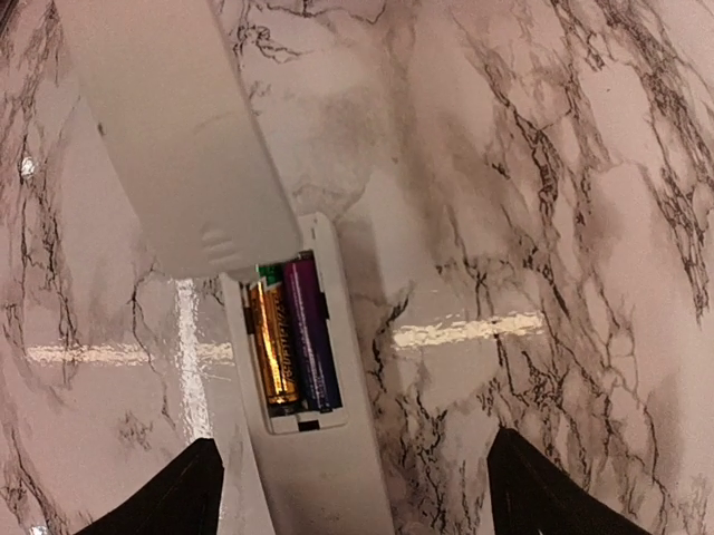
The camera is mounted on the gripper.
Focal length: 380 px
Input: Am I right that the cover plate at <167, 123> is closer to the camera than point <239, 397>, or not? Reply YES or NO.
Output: YES
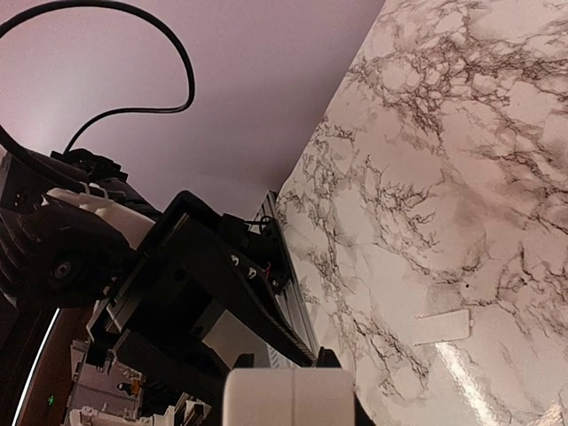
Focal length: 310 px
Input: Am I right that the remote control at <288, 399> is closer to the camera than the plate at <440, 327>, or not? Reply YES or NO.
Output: YES
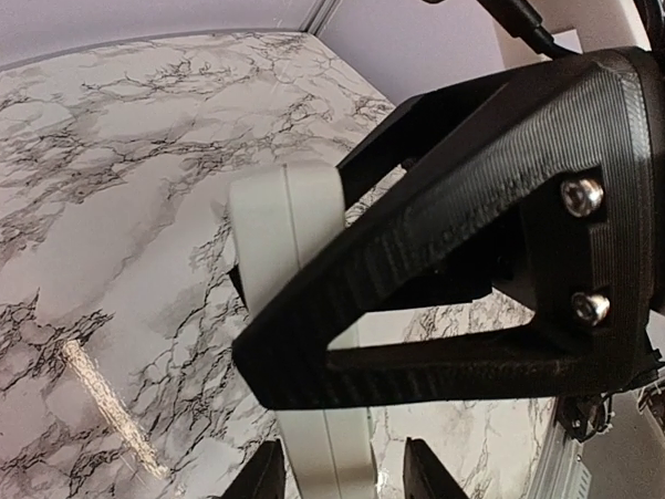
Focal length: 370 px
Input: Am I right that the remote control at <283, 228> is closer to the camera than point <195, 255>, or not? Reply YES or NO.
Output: YES
